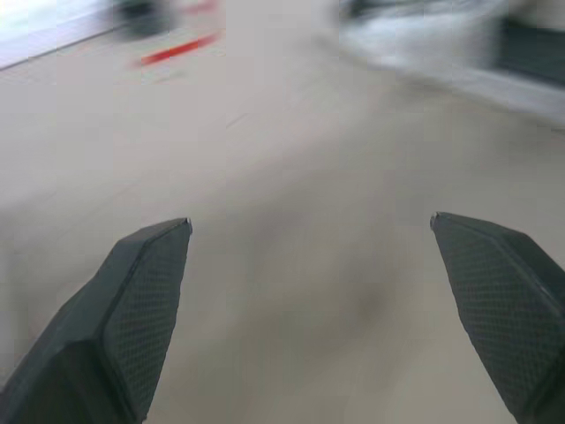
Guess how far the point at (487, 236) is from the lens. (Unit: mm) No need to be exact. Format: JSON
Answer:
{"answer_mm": 76}
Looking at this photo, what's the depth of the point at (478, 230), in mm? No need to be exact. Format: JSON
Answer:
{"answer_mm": 80}
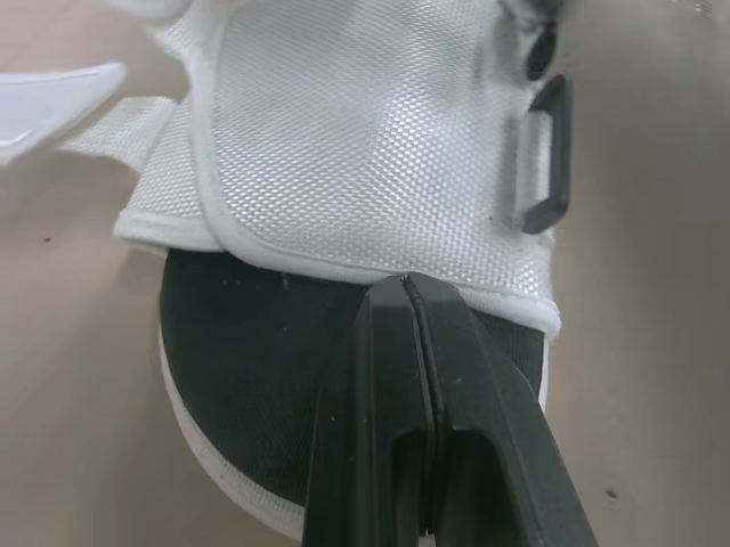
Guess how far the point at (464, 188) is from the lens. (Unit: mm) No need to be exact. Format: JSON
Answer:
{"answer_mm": 106}
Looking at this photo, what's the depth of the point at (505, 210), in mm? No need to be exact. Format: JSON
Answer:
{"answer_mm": 109}
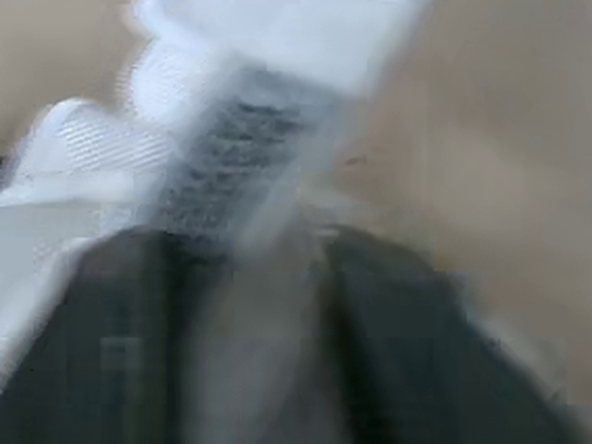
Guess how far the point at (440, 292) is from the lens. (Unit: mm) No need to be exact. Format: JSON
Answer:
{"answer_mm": 79}
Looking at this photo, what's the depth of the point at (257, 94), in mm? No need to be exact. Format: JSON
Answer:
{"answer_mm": 88}
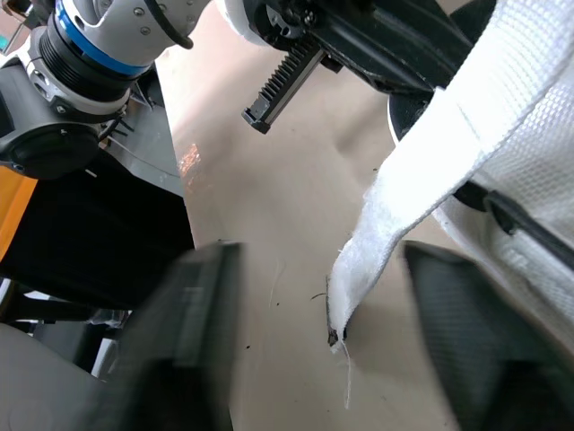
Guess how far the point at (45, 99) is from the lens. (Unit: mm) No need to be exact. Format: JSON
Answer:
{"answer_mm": 221}
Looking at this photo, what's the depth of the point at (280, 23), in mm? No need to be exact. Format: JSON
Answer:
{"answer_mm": 143}
